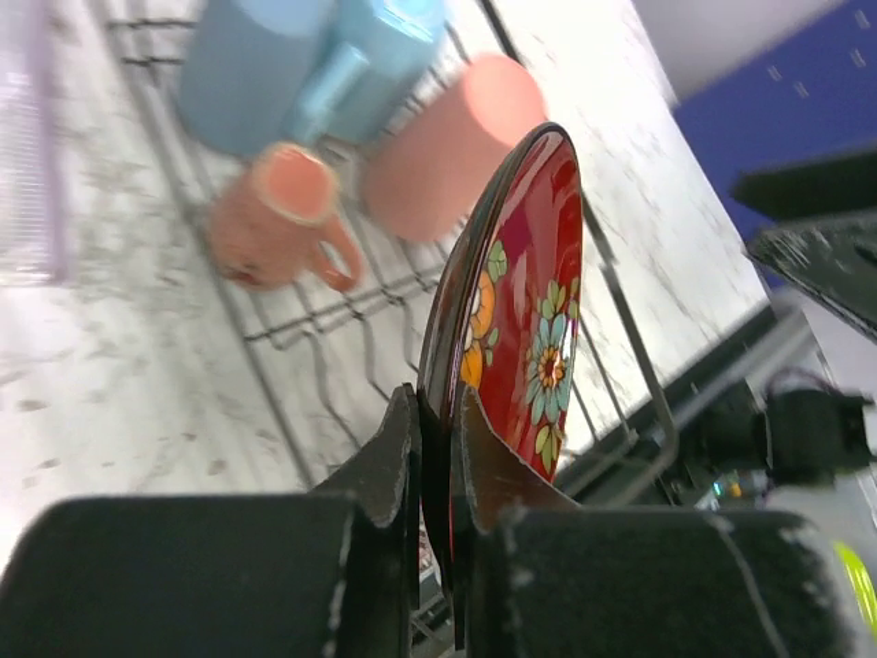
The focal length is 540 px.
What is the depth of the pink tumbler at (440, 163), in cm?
37.7
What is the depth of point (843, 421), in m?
0.448
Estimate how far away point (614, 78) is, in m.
0.637
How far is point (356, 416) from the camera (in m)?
0.385
